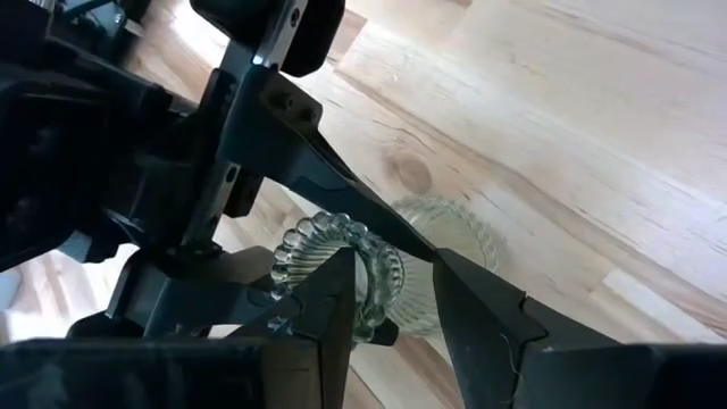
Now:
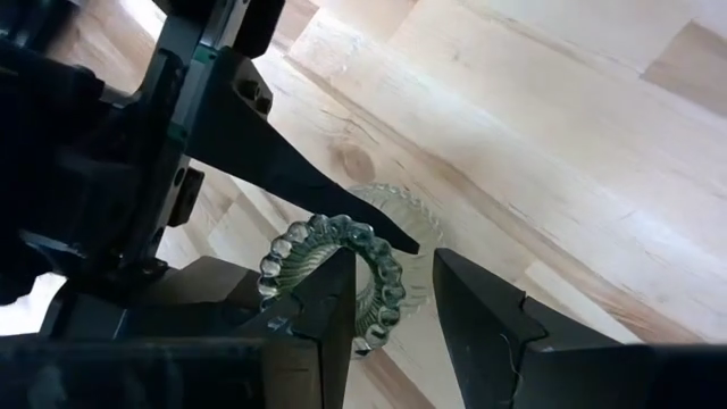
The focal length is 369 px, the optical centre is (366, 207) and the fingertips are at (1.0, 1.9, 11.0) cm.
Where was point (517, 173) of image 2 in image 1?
[586, 176]
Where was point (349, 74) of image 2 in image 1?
[400, 83]
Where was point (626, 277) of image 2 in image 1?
[723, 285]
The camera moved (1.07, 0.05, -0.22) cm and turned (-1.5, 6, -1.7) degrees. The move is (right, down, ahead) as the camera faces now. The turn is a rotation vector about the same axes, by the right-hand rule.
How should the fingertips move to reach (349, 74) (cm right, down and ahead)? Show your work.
In image 1: (400, 83)
Lens distortion: small
Without the rotation = (400, 83) rotated by (1.5, -6, 1.7) degrees = (365, 73)
Disparity in x = 365 - 349 = 16 px
Pixels from centre = 365 - 366 = -1 px
Depth = (focal length * move right - pixels from centre * move ahead) / disparity = (369 * 1.07 - (-1) * (-0.22)) / 16 = (394.83 - 0.22) / 16 = 394.61 / 16 = 24.7 cm
Right of the camera = (x - centre x) * depth / focal length = (349 - 366) * 24.7 / 369 = -1.1 cm
Down from the camera = (y - centre y) * depth / focal length = (74 - 207) * 24.7 / 369 = -8.9 cm
Offset = (right, down, depth) - fingertips = (-1.1, -8.9, 24.7) - (1.0, 1.9, 11.0) = (-2.1, -10.8, 13.7) cm
Between the fingers? no
